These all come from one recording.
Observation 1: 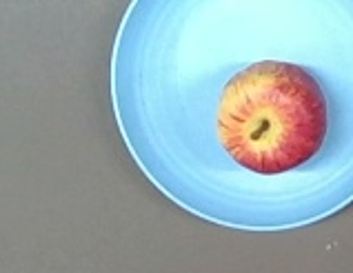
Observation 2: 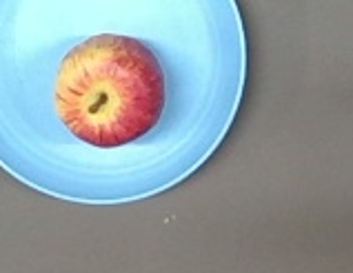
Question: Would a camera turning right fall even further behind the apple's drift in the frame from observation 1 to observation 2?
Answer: yes

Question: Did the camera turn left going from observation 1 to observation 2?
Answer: no

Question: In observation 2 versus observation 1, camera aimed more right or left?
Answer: right

